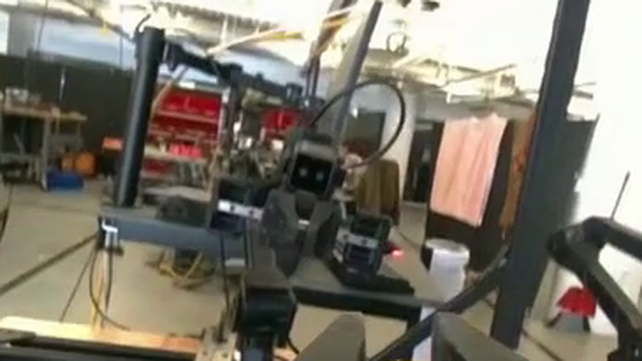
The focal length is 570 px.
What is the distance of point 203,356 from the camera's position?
0.829 m

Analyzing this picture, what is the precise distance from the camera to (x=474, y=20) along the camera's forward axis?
5.186m

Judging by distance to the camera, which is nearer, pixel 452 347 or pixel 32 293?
pixel 452 347

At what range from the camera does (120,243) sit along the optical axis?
131.0 cm

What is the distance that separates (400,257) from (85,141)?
16.152 feet

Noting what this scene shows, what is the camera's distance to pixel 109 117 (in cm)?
572.9

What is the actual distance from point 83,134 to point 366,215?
18.688 ft

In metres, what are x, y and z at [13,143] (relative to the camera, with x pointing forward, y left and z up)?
(5.723, 2.984, 0.344)

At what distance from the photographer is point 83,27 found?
18.363ft

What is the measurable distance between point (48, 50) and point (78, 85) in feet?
1.310

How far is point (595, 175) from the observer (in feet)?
14.409

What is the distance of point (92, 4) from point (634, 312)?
18.689 ft

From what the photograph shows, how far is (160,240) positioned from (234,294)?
45.8cm

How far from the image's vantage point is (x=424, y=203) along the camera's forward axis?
5.290 metres

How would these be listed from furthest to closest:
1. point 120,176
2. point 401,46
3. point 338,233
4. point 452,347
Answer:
1. point 401,46
2. point 120,176
3. point 338,233
4. point 452,347

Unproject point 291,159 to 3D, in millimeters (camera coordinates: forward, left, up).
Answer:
(634, 32, 22)

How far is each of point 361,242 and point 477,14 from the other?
500.3cm

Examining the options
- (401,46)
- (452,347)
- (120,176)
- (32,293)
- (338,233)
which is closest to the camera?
(452,347)

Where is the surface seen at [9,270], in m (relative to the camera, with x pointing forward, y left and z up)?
(4.118, 2.223, -0.648)

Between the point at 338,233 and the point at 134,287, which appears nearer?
the point at 338,233

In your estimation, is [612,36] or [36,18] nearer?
[612,36]

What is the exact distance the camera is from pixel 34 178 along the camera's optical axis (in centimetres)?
584.5

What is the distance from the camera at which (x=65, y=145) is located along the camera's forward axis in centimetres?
578.7
